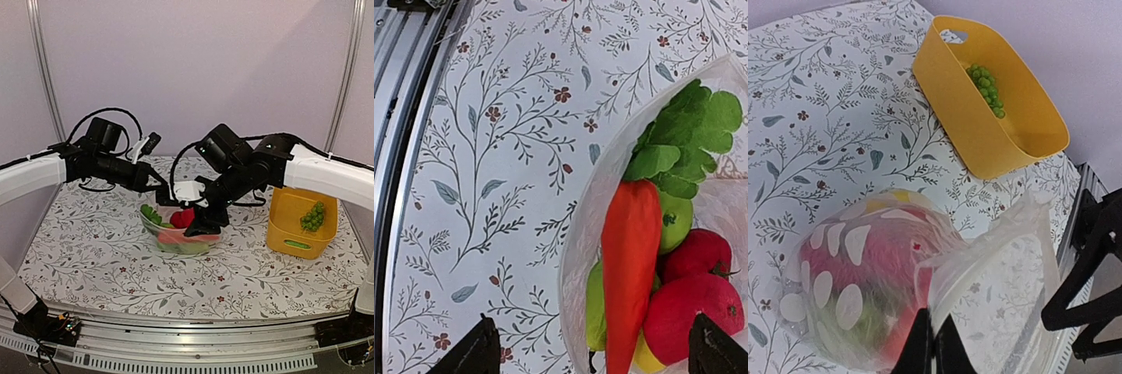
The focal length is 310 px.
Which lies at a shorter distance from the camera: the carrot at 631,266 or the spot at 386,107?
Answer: carrot at 631,266
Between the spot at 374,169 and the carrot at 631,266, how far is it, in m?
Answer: 0.267
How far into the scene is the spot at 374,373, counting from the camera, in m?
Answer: 0.252
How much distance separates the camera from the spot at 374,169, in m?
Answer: 0.283
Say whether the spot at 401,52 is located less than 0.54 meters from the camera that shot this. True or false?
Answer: True
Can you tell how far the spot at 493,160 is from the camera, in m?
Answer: 0.302
